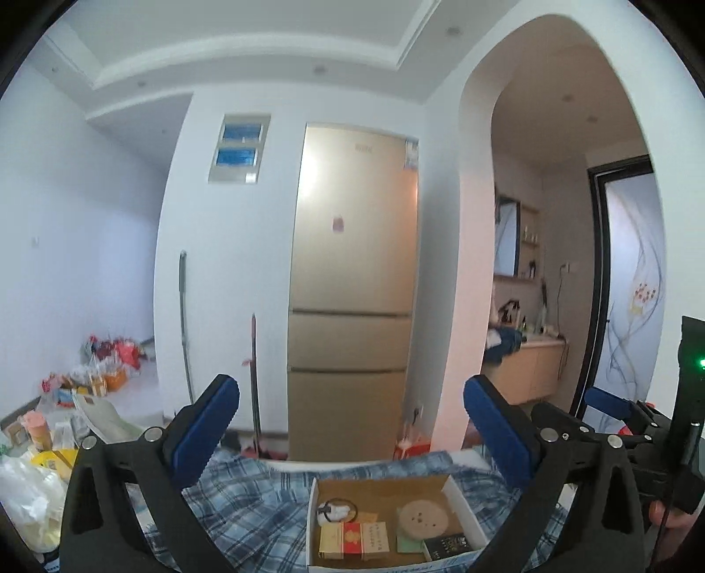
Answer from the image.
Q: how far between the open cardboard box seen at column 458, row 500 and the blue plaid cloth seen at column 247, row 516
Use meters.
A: I'd say 0.34 m.
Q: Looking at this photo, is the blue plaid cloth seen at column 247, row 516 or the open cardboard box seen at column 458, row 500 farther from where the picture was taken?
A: I'd go with the open cardboard box.
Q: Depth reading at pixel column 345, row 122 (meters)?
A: I'd say 1.55 m.
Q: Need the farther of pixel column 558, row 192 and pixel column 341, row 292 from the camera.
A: Pixel column 558, row 192 is the more distant one.
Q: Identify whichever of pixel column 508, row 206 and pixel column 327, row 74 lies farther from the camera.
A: Pixel column 508, row 206 is the more distant one.
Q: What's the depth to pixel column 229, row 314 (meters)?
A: I'd estimate 1.51 m.
